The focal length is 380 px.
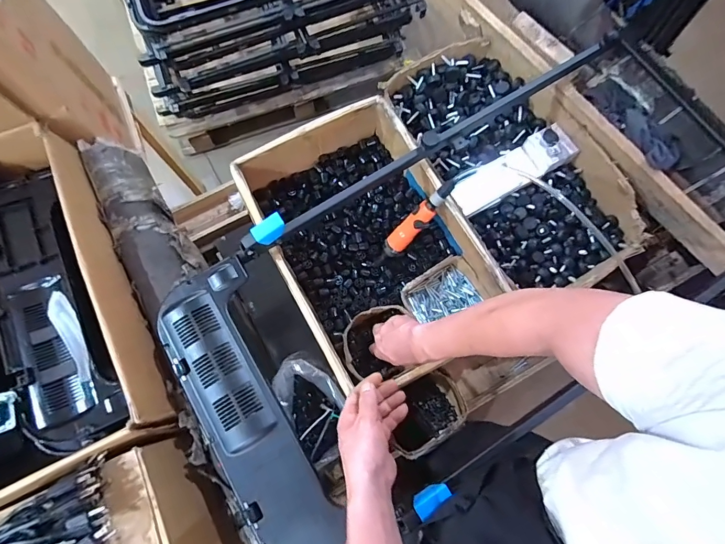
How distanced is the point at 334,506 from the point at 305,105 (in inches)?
63.62

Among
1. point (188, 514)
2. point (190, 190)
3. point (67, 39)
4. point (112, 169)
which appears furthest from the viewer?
point (190, 190)

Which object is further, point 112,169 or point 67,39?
point 67,39

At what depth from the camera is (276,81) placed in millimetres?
1598

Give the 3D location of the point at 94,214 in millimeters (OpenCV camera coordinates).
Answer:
(-491, -106, 702)

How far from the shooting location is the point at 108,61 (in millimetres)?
2080

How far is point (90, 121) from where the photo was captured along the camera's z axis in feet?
2.55

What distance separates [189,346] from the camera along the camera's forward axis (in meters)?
0.60

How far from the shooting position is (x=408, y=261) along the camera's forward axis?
835 mm

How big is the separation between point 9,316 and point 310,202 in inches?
22.77

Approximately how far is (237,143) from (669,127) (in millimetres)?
1542

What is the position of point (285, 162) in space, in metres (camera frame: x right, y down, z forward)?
(-0.163, -0.231, 0.808)

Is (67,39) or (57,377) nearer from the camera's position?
(57,377)

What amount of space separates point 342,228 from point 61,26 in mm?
731

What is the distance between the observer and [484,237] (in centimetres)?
81.8

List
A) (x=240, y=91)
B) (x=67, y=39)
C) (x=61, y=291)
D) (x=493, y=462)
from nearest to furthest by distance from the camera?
1. (x=493, y=462)
2. (x=61, y=291)
3. (x=67, y=39)
4. (x=240, y=91)

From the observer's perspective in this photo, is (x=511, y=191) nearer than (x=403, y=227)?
No

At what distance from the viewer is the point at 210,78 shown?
1430 mm

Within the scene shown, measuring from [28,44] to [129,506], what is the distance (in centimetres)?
76.2

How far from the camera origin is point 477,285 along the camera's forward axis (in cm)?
79.1

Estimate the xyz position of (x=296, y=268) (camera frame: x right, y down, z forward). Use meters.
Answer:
(-0.142, -0.008, 0.828)

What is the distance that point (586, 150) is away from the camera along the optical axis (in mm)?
821

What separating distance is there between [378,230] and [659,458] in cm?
66.1
